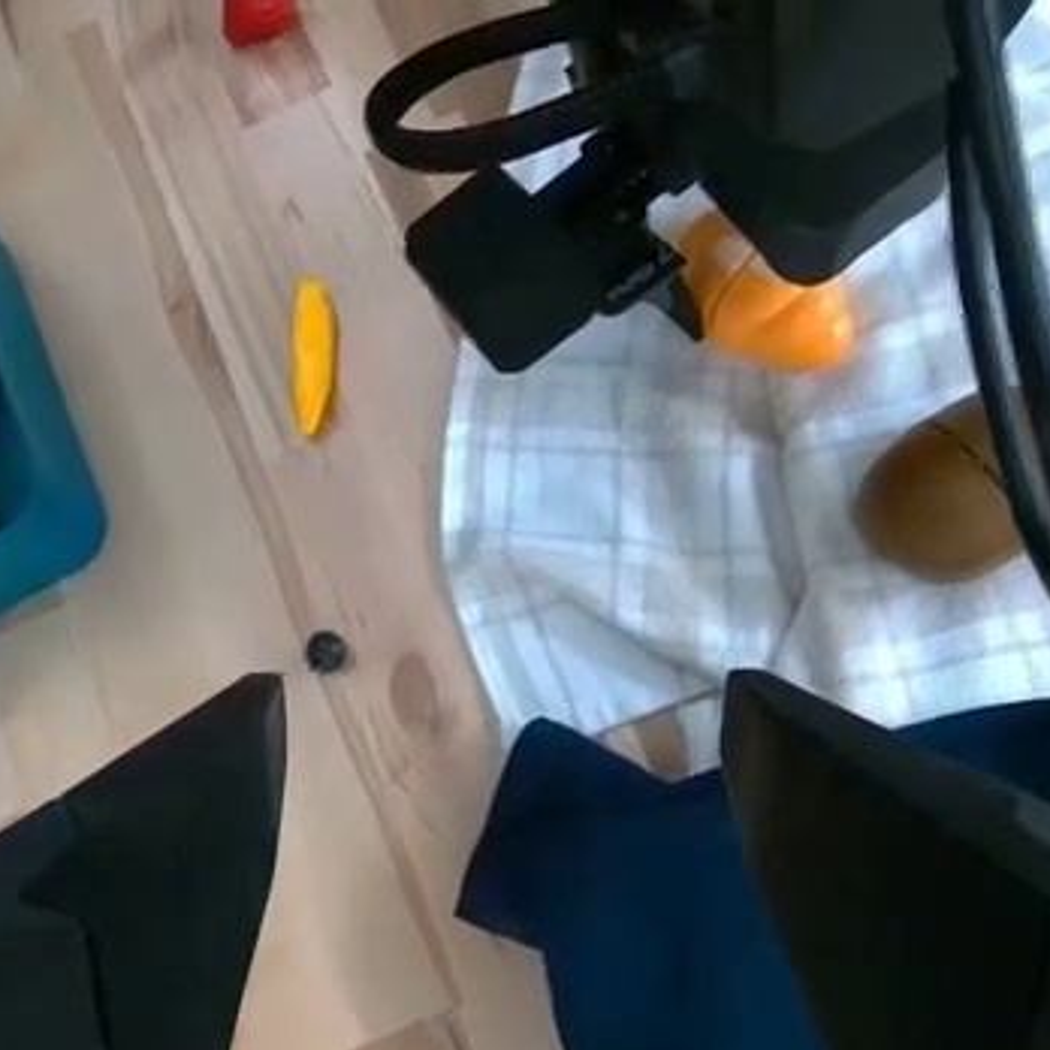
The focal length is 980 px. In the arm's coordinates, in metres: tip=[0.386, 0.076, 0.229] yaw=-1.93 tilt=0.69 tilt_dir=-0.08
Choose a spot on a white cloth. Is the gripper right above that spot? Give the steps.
White cloth: at (662, 562)
Going straight down, the gripper lands at: (606, 795)
Error right in the picture: about 0.022 m
Error up in the picture: about 0.079 m
Picture right, in the arm's axes = (cos(yaw), sin(yaw)) = (cos(-1.93), sin(-1.93)) = (-0.352, -0.936)
Picture up, in the arm's axes = (-sin(yaw), cos(yaw)) = (0.936, -0.352)
Move = error right * picture right + error up * picture up = 0.022 * (-0.352, -0.936) + 0.079 * (0.936, -0.352) = (0.066, -0.048) m
Goal = tip + move = (0.386, 0.076) + (0.066, -0.048) = (0.452, 0.028) m
Length of the move = sqrt(0.066^2 + (-0.048)^2) = 0.082 m
Lined up (within 0.02 m)? 0.082 >= 0.02, so no
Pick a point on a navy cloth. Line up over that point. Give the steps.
Navy cloth: at (607, 879)
Going straight down, the gripper lands at: (606, 795)
Error right in the picture: about 0.001 m
Error up in the picture: about -0.024 m
Picture right, in the arm's axes = (cos(yaw), sin(yaw)) = (cos(-1.93), sin(-1.93)) = (-0.352, -0.936)
Picture up, in the arm's axes = (-sin(yaw), cos(yaw)) = (0.936, -0.352)
Move = error right * picture right + error up * picture up = 0.001 * (-0.352, -0.936) + (-0.024) * (0.936, -0.352) = (-0.023, 0.008) m
Goal = tip + move = (0.386, 0.076) + (-0.023, 0.008) = (0.363, 0.084) m
Length of the move = sqrt((-0.023)^2 + 0.008^2) = 0.024 m
Lined up before moving (within 0.02 m)? 0.024 >= 0.02, so no
